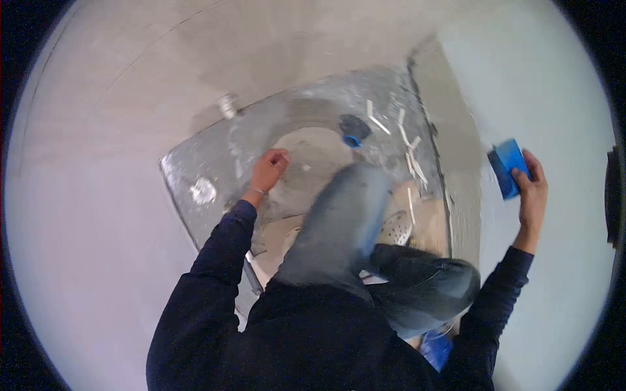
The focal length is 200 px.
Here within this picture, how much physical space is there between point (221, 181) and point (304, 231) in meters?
0.411

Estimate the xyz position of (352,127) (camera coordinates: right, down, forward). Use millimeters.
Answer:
(123, -228, 625)

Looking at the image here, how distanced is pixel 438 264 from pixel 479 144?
1.121 ft

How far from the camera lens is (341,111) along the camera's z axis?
614 millimetres

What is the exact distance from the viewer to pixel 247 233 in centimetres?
39.4

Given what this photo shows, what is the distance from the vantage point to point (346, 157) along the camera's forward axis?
63.6cm

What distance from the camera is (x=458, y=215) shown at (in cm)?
62.5

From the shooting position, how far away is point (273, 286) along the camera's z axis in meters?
0.422

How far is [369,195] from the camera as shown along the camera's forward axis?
41.7cm

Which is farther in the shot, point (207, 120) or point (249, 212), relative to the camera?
point (207, 120)

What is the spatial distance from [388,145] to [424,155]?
0.516ft

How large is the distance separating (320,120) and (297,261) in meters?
0.435

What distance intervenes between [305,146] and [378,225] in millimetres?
326

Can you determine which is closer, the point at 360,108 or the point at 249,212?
the point at 249,212

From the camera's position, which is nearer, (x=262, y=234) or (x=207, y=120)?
(x=207, y=120)

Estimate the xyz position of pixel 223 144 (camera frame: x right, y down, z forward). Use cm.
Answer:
(-31.9, -18.6, 64.0)

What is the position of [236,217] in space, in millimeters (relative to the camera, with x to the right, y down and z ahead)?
(-158, 40, 387)

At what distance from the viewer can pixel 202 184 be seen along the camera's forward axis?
26.05 inches

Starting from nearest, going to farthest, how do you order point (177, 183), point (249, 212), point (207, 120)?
point (249, 212)
point (207, 120)
point (177, 183)

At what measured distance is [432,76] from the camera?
1.547ft

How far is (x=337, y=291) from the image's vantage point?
0.398 m

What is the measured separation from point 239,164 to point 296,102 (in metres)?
0.285

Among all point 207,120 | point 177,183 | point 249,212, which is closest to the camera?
point 249,212
